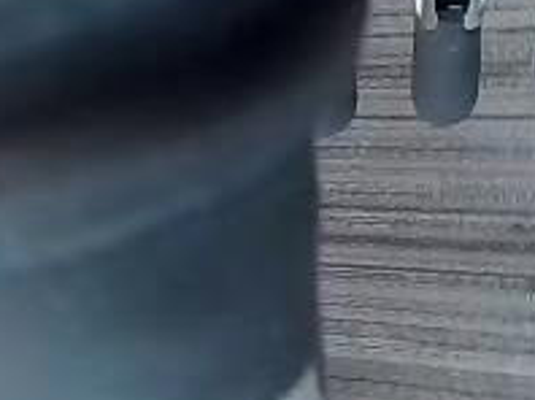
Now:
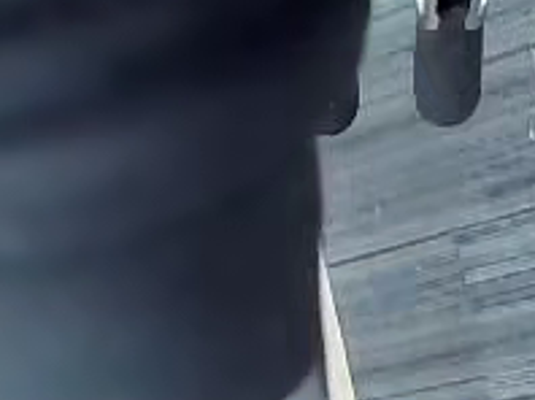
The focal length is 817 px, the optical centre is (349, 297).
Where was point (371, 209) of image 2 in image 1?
hidden
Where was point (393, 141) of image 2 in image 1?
hidden
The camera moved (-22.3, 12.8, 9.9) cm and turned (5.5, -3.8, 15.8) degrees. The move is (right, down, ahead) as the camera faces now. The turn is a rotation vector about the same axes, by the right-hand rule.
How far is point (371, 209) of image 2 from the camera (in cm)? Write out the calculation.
Match in image 1: hidden, so can't triangulate
Estimated depth ≈ 66.5 cm
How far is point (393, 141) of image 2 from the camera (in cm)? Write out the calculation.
Match in image 1: hidden, so can't triangulate
Estimated depth ≈ 65.3 cm
